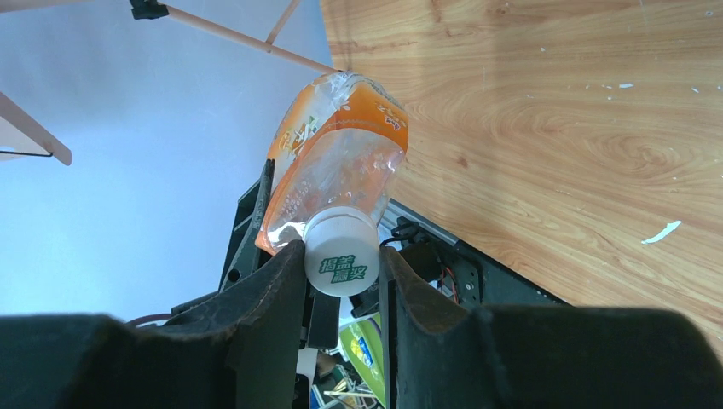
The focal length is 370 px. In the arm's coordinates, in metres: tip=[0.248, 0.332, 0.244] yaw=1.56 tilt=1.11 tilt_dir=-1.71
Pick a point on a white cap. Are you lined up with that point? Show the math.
White cap: at (339, 232)
Where the gripper would land if it went straight down: (681, 113)
Gap right in the image ≈ 0.002 m
Gap up in the image ≈ 0.012 m (measured in the arm's xy plane; from this camera angle, the point appears below the landing spot)
Image right, in the arm's axes = (cos(yaw), sin(yaw)) = (cos(1.56), sin(1.56)) = (0.011, 1.000)
Image up, in the arm's axes = (-sin(yaw), cos(yaw)) = (-1.000, 0.011)
Move = gap right × image right + gap up × image up = 0.002 × (0.011, 1.000) + 0.012 × (-1.000, 0.011) = (-0.012, 0.002) m
Goal = tip + move = (0.248, 0.332) + (-0.012, 0.002) = (0.236, 0.334) m
Distance to move = √((-0.012)² + 0.002²) = 0.012 m
Lined up (within 0.02 m)? 0.012 < 0.02, so yes
